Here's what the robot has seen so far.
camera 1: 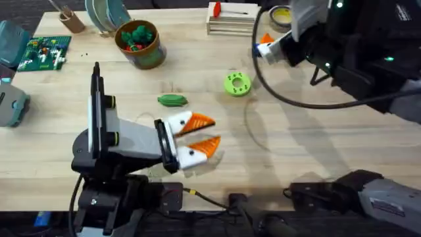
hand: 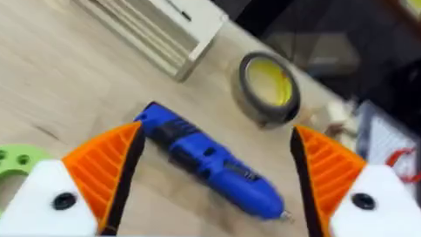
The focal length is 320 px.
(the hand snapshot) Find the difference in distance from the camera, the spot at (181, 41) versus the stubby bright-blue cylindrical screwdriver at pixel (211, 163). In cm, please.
5.4 centimetres
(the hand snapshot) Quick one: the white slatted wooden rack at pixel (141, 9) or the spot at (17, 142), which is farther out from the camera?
The white slatted wooden rack at pixel (141, 9)
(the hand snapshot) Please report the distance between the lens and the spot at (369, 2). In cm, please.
274.0 centimetres
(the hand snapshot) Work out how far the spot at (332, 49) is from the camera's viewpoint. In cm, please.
200.7 centimetres
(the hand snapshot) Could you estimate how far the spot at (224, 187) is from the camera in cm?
36.0 centimetres
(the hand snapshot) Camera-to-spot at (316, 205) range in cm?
13.9 centimetres
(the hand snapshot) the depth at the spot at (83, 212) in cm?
14.1 centimetres
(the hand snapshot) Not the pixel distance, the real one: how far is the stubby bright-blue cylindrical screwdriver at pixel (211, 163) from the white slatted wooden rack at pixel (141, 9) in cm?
21.1 centimetres
